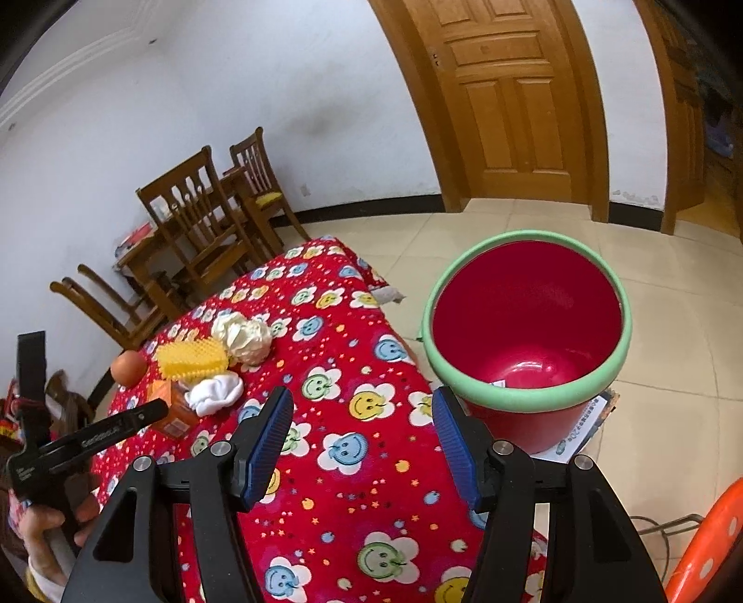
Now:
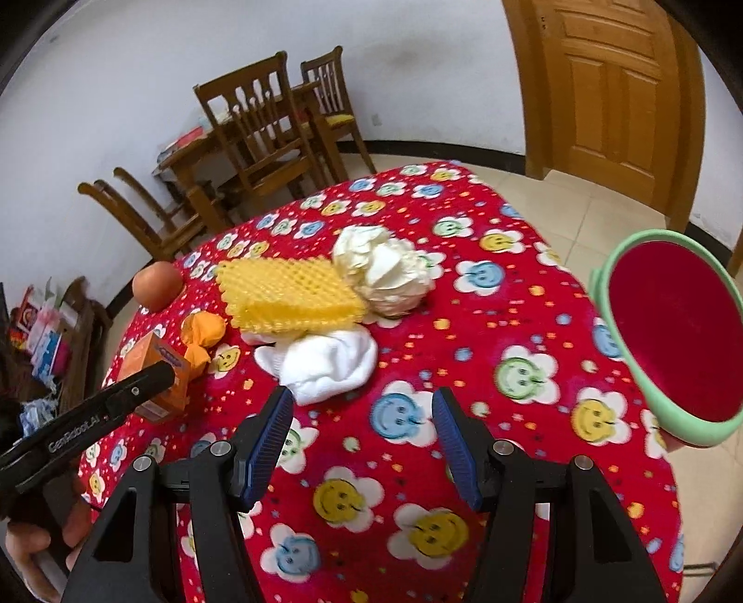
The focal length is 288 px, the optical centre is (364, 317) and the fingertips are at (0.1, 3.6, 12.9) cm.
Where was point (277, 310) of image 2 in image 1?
[182, 367]
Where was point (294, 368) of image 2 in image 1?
[194, 397]
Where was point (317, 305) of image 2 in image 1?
[202, 362]
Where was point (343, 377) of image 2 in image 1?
[220, 399]
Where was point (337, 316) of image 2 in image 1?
[214, 367]
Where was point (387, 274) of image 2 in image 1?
[235, 340]
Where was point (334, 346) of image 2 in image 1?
[213, 383]
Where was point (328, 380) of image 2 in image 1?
[210, 400]
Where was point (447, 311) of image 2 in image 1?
[284, 355]
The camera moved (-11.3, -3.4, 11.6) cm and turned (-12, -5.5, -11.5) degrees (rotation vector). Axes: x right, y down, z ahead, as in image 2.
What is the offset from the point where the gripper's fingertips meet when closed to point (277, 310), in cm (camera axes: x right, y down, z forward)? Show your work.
Match in image 1: (182, 367)
Lens distortion: too large to triangulate
Depth ≈ 14.0 cm
Right of the camera ≈ -4.4 cm
Down from the camera ≈ -0.4 cm
Offset = (right, down, depth) - fingertips = (-4.4, -0.4, 14.0) - (0.1, 3.6, 12.9) = (-4.5, -4.0, 1.1) cm
Would closing now pinch that exact spot? no
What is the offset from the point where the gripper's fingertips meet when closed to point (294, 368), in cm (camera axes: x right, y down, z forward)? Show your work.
Match in image 1: (194, 397)
Lens distortion: too large to triangulate
Depth ≈ 14.5 cm
Right of the camera ≈ -3.7 cm
Down from the camera ≈ 2.7 cm
Offset = (right, down, depth) - fingertips = (-3.7, 2.7, 14.5) - (0.1, 3.6, 12.9) = (-3.8, -0.9, 1.6) cm
Would closing now pinch that exact spot? no
